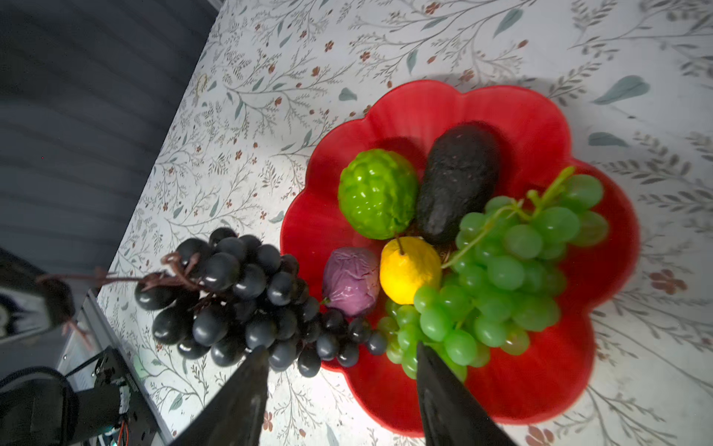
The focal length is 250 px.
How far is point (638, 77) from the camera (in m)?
0.188
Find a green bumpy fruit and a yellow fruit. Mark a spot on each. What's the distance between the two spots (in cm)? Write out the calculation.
Green bumpy fruit: pixel (377, 194), depth ≈ 19.5 cm
Yellow fruit: pixel (409, 270), depth ≈ 18.4 cm
Difference across the image ≈ 5.8 cm
Depth difference = 19.5 - 18.4 = 1.1 cm
Distance = √(difference across the image² + depth difference²) = √(5.8² + 1.1²) = 5.9 cm
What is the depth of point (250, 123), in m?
0.419
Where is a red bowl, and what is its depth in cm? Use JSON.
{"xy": [526, 387], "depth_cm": 14.8}
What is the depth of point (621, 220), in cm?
13.9
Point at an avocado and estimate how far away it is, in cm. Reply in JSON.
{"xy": [464, 157], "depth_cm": 18.2}
